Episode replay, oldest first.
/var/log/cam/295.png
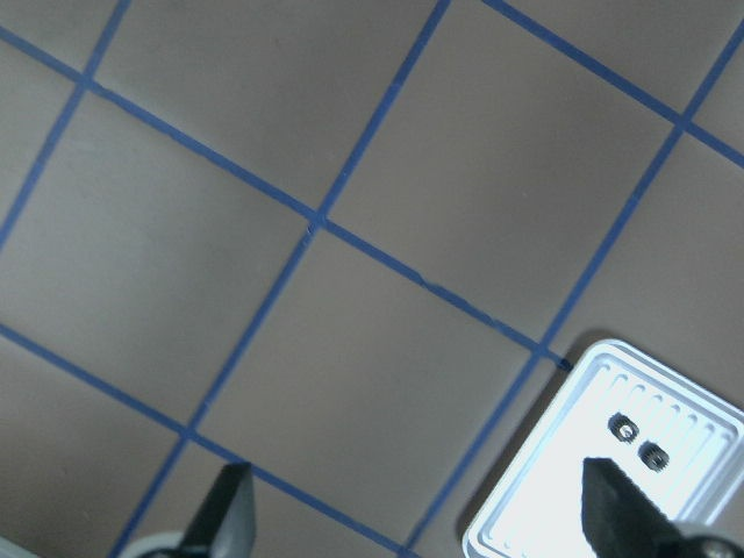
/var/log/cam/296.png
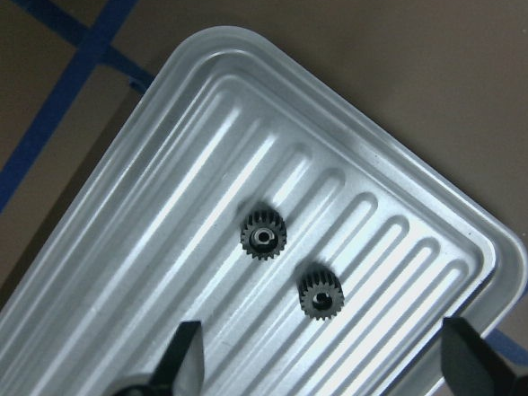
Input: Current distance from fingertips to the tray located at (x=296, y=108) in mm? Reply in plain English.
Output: The gap from the gripper tips to the tray located at (x=296, y=108) is around 95 millimeters.
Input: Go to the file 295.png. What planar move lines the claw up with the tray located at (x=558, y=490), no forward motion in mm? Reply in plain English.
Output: Before approaching the tray located at (x=558, y=490), the arm must first move 162 millimeters to the right and 181 millimeters down.
